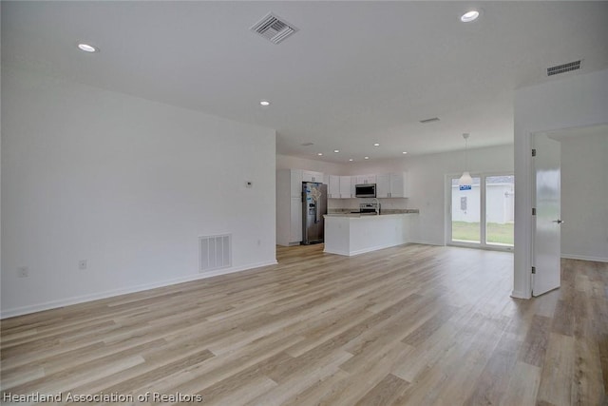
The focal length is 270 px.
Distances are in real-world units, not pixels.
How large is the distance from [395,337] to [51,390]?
8.71 feet

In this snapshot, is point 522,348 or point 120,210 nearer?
point 522,348

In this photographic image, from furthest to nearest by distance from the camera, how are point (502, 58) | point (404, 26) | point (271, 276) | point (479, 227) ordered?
1. point (479, 227)
2. point (271, 276)
3. point (502, 58)
4. point (404, 26)

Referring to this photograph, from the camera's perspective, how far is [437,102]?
395 cm

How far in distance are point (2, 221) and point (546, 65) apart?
614 cm

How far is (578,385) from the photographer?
1850 millimetres

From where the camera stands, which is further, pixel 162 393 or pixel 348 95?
pixel 348 95

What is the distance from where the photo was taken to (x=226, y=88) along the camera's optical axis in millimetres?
3508

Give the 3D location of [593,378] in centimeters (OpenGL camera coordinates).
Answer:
(207, -126, -192)

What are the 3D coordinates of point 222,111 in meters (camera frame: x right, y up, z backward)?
(-1.33, 1.49, -4.41)

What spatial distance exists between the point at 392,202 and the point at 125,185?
759 centimetres

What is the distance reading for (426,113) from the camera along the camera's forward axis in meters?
4.45

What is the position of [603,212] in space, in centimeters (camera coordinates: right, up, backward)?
(630, -20, -565)

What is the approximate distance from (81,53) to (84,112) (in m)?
1.00

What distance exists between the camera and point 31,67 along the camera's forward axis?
2986 millimetres

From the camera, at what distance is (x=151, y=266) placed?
396cm

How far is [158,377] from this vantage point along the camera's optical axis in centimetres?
194

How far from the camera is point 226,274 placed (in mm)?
4762

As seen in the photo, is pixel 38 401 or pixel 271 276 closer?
pixel 38 401

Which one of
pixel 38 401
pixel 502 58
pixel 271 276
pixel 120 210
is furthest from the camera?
pixel 271 276

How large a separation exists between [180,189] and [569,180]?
822 centimetres

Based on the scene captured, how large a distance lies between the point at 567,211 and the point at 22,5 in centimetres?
925

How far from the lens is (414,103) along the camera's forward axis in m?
3.99
